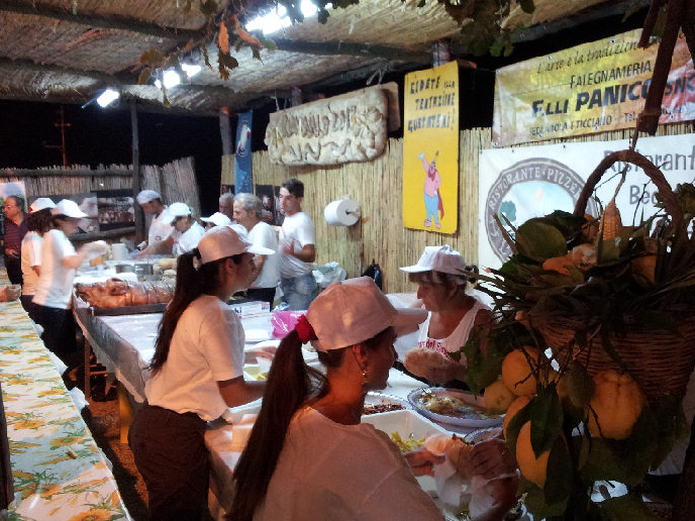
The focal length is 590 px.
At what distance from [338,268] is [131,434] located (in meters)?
4.37

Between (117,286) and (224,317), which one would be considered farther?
(117,286)

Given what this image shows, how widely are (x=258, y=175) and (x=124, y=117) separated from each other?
3.32 metres

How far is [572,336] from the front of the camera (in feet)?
3.16

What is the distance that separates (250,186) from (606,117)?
6.43 metres

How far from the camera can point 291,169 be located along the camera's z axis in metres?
8.37

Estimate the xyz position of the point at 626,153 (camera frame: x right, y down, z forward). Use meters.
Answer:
(0.51, -0.19, 1.08)

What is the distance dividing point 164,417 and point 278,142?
19.7 feet

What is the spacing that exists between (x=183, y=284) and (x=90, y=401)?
12.5 feet

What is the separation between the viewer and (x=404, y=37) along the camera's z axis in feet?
17.0

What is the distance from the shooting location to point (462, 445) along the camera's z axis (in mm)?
1873

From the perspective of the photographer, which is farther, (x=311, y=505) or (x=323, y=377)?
(x=323, y=377)

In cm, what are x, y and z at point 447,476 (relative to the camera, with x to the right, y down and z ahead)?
(31, 67, 184)

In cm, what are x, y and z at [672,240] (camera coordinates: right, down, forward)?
(53, -3, 96)

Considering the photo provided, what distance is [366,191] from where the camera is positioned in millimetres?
6801

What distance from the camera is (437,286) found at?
10.4 ft

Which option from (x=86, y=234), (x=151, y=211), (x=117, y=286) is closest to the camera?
(x=117, y=286)

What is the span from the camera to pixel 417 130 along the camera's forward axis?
5.73m

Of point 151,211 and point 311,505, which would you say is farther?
point 151,211

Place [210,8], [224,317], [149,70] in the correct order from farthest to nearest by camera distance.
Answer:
[149,70] > [224,317] > [210,8]

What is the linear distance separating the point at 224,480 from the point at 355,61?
191 inches

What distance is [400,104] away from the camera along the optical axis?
21.0ft

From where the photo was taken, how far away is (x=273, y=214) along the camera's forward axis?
9.02m
